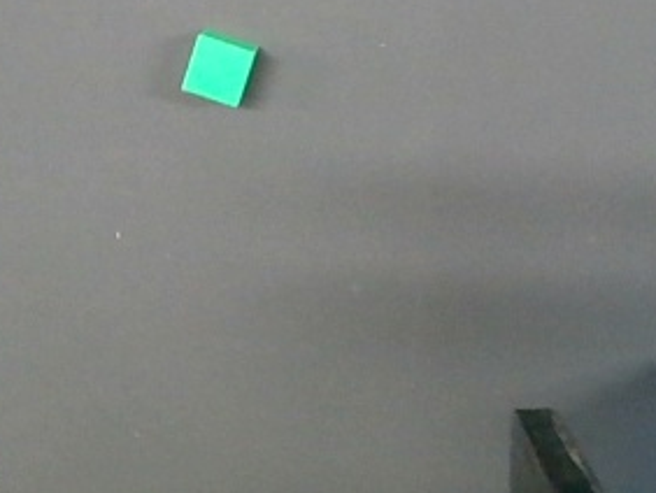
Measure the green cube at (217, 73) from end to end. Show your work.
Real span ≈ 3.8 cm
Opposite edges: (210, 97), (229, 38)
Apparent span = √((229 − 210)² + (97 − 38)²) = 62 px
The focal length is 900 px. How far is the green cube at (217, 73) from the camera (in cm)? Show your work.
Depth = focal length × real span ÷ apparent span = 900 × 3.8 ÷ 62 = 55.2 cm
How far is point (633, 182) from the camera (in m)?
0.578
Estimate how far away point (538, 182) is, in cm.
57.9
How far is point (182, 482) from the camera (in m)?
0.630
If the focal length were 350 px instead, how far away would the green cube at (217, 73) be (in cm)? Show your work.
Depth = focal length × real span ÷ apparent span = 350 × 3.8 ÷ 62 = 21.5 cm
